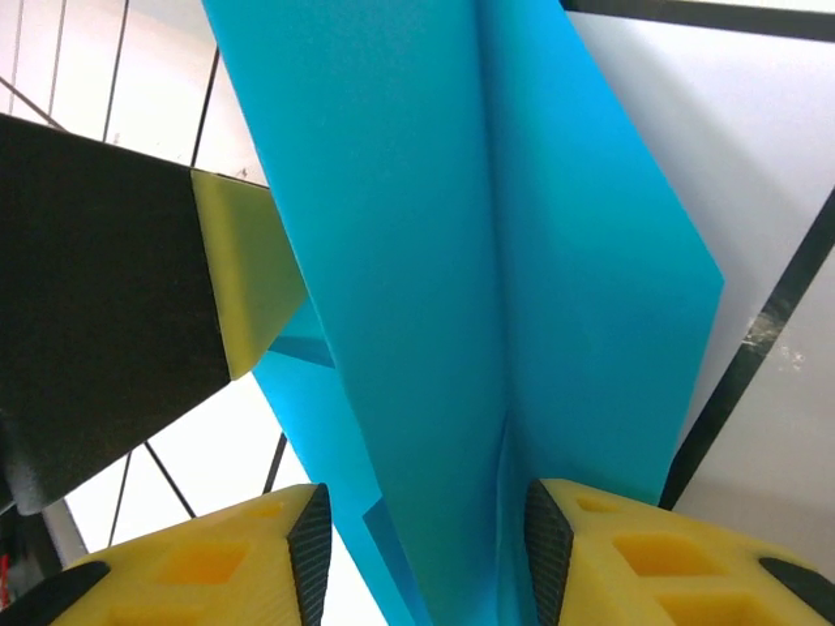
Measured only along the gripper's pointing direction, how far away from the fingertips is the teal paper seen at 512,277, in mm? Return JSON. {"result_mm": 25}
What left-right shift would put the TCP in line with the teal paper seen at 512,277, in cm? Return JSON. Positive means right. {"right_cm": 1.6}
